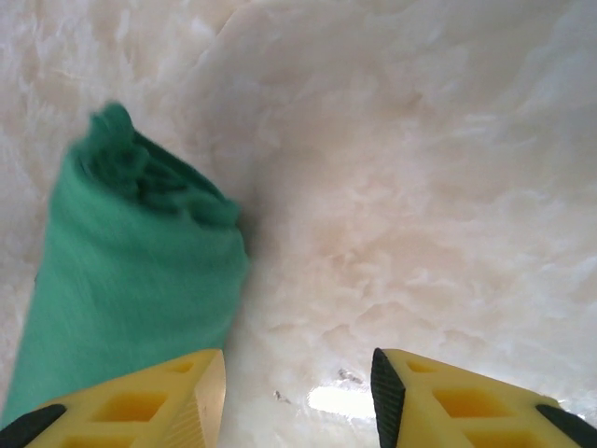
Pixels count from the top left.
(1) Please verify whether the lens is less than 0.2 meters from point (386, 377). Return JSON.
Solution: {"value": true}
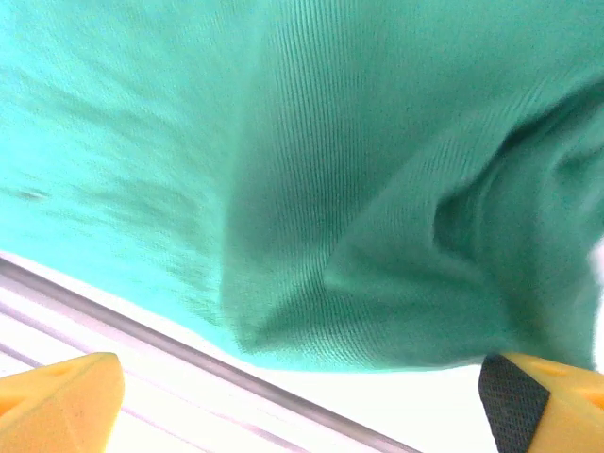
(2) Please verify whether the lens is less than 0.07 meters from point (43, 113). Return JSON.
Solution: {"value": false}
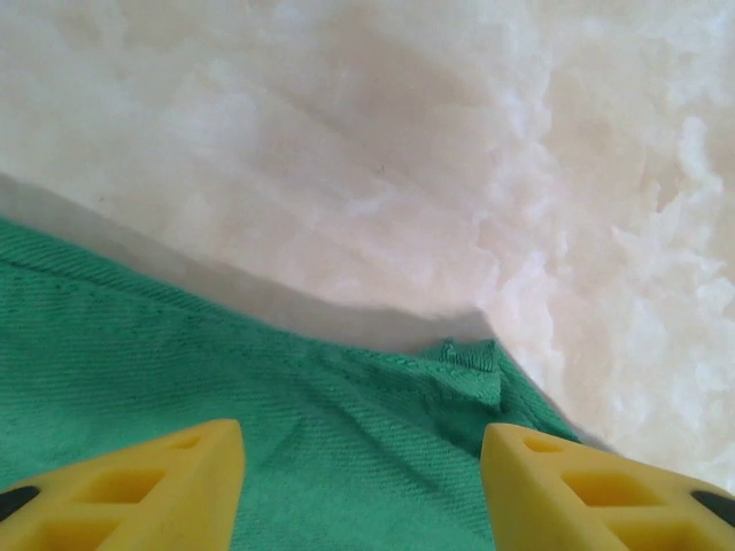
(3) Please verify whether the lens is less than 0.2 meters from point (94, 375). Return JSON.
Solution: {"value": true}
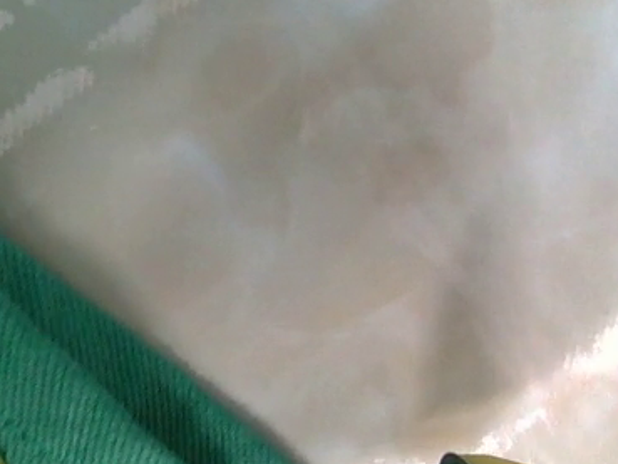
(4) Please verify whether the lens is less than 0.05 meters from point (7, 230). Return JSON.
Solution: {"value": false}
